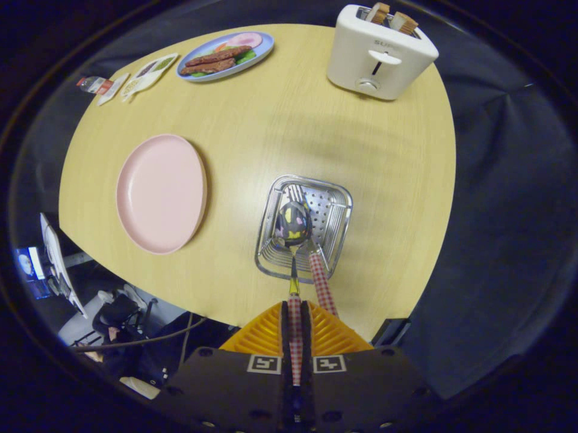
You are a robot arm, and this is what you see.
[request] what is distance of the fork at 320,278 to the camera
In mm, please. Tell me briefly.
[reply] About 165 millimetres from the camera.
[request] Find the distance between pixel 335,172 and the camera. In mm, please. Tell me briefly.
[reply] Somewhere near 262 millimetres.
[request] When you look at this picture and think about how far things are from the camera, which would you say is nearer, pixel 339,351 or the pink plate at 161,192? Tell me briefly.
[reply] Pixel 339,351 is nearer the lens.
[request] camera to pixel 429,116 distance pls
In mm, please. Tell me briefly.
[reply] 232 millimetres or so.
[request] depth of pixel 271,335
In mm, please. Tell me briefly.
[reply] Somewhere near 89 millimetres.
[request] Please tell me the depth of pixel 198,225 as seen from the camera. In mm, please. Tell me briefly.
[reply] Roughly 270 millimetres.
[request] Please tell me the depth of pixel 362,166 as seen from the camera. In mm, please. Tell me briefly.
[reply] About 257 millimetres from the camera.
